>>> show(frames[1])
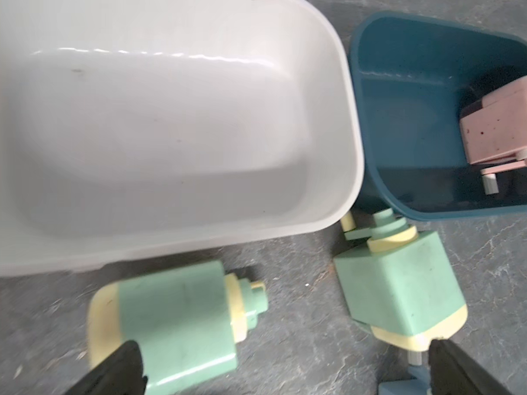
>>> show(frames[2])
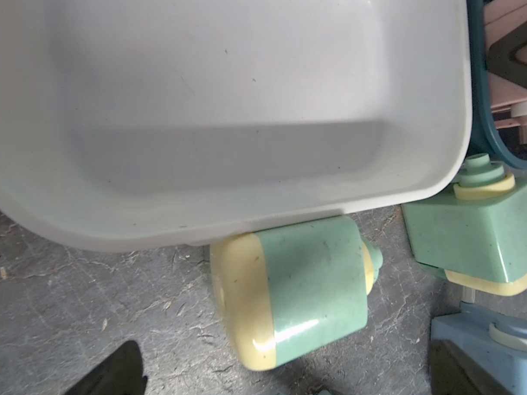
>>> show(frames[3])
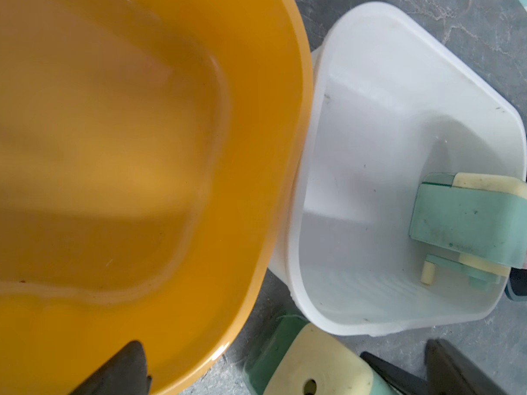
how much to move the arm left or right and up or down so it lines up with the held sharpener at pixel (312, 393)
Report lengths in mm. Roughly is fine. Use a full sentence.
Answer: In the wrist camera view, aligning the jaws with the held sharpener at pixel (312, 393) takes a move of 17 mm right and 82 mm down.
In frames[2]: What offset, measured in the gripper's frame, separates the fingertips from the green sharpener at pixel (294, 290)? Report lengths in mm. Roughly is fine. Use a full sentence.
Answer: Relative to the gripper's fingertips, the green sharpener at pixel (294, 290) is positioned 5 mm right, 2 mm up and 28 mm forward.
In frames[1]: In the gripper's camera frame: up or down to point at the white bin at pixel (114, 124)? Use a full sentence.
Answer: Aiming the end effector at the white bin at pixel (114, 124) requires, in the camera image, a move up.
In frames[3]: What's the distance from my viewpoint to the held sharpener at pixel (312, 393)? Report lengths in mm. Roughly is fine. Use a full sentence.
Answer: Looking through the camera, the held sharpener at pixel (312, 393) is about 166 mm away.
